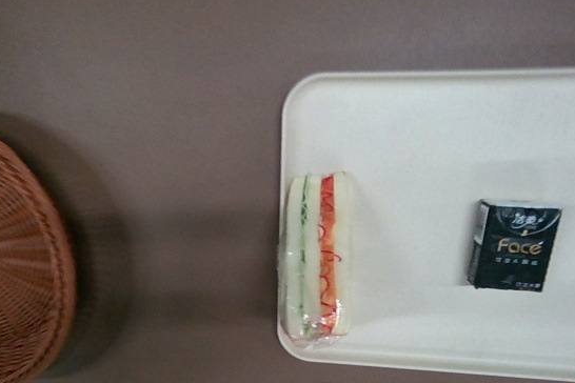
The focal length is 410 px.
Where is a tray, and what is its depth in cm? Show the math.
Position in the image: (429, 143)
Endpoints: (430, 73), (430, 369)
Apparent size = 369 − 73 = 296 px
Real size ≈ 26.9 cm
Depth = focal length × real size / apparent size = 410 × 26.9 / 296 = 37.3 cm
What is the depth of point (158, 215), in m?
0.40
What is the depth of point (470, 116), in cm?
32.9
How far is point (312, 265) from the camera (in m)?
0.37
